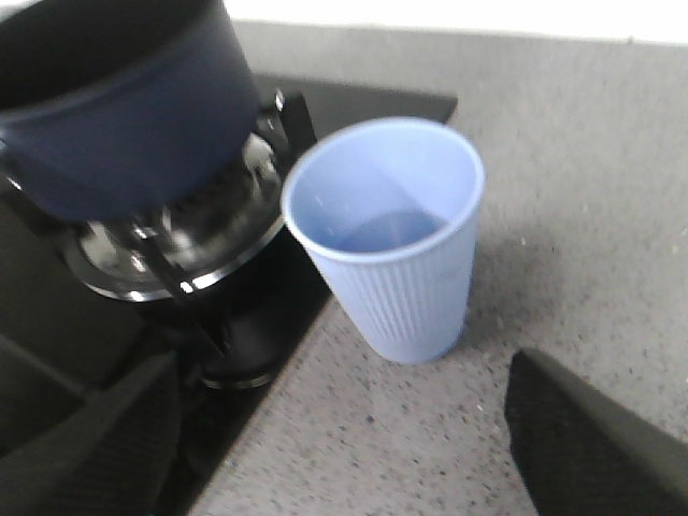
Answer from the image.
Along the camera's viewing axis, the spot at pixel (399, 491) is 23.7cm out.
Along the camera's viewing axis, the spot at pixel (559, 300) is 28.1cm out.
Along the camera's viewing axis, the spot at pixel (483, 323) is 28.3cm out.
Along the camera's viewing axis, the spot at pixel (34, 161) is 26.0cm out.
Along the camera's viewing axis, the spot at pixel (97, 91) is 23.8cm out.
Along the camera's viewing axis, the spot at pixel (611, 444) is 7.7cm out.
